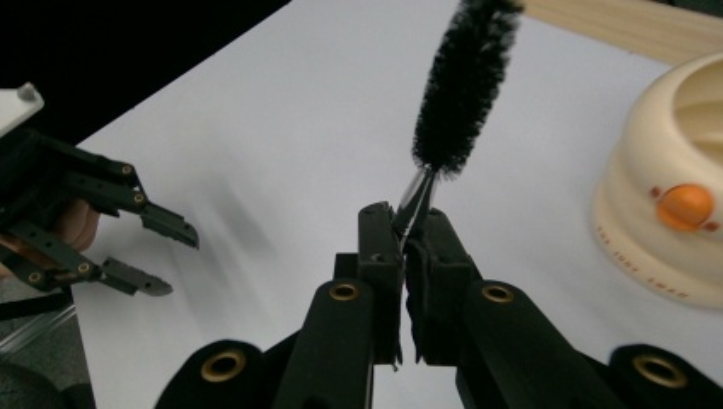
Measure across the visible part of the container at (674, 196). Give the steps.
Real size ~ 11.1 cm
Edge pixels: (658, 77), (658, 292)
Apparent size = 292 - 77 = 215 px
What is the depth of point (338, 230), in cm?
29.5
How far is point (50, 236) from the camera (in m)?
0.213
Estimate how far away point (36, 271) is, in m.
0.209
